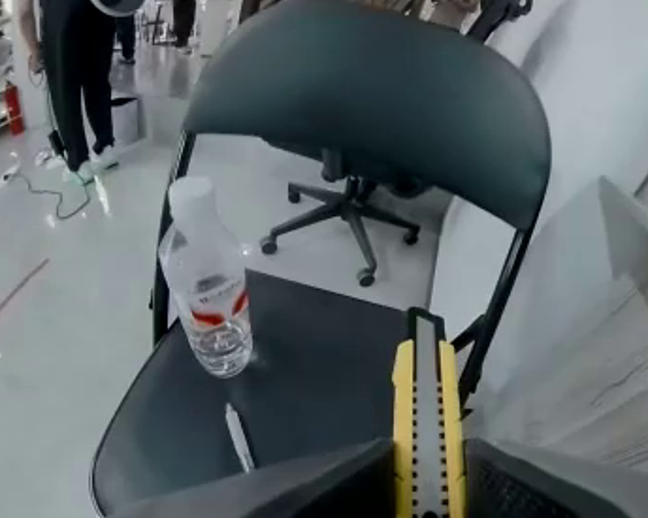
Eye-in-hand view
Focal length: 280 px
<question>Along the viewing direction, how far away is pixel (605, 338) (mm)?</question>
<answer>202 mm</answer>
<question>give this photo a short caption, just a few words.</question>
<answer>items resting on a folding chair</answer>
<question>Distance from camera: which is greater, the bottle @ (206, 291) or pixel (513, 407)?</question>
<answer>pixel (513, 407)</answer>
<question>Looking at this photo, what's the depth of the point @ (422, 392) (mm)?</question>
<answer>98 mm</answer>
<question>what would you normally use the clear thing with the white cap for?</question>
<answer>it's used to hold water or another drink.</answer>
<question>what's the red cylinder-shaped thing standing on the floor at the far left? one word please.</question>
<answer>extinguisher</answer>
